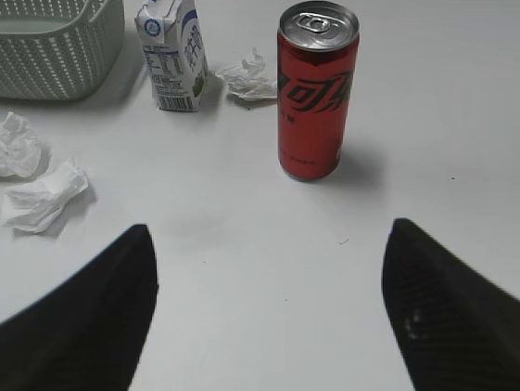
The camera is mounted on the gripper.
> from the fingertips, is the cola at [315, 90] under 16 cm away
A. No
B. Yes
A
